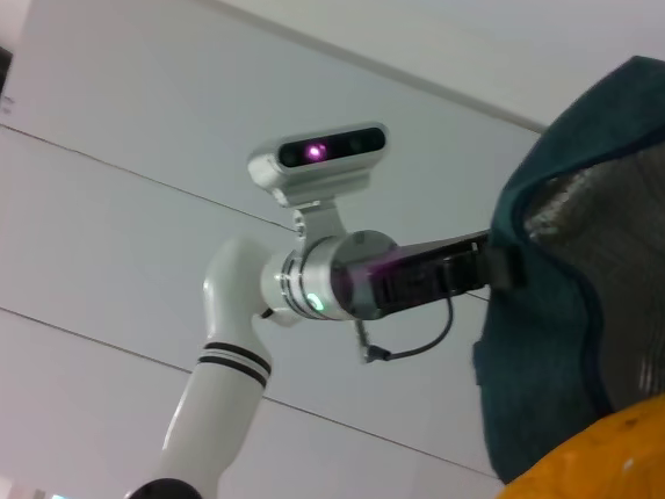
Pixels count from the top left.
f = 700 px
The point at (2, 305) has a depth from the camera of 134 centimeters.
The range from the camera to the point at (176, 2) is 128 centimeters.
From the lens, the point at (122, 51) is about 130 centimeters away.
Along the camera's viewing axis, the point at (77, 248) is 134 centimeters out.
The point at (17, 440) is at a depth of 134 centimeters.
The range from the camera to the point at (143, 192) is 132 centimeters.
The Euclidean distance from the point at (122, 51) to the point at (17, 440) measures 75 centimeters.
